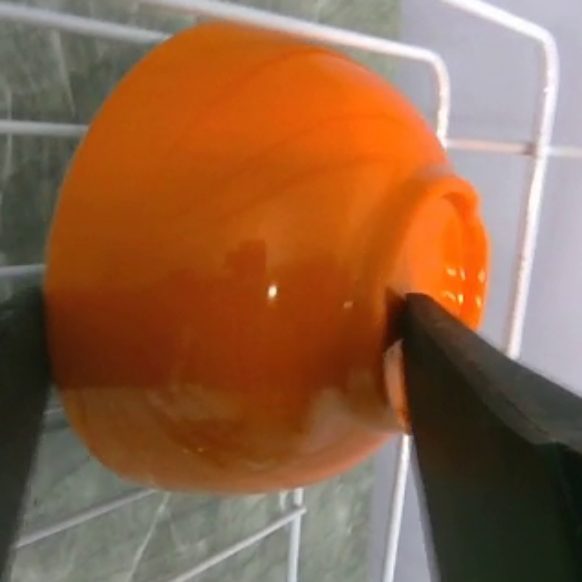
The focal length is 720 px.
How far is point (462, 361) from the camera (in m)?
0.10
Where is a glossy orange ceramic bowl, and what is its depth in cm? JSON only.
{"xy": [237, 240], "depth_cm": 12.9}
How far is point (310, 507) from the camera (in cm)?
27.5
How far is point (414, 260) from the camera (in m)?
0.14
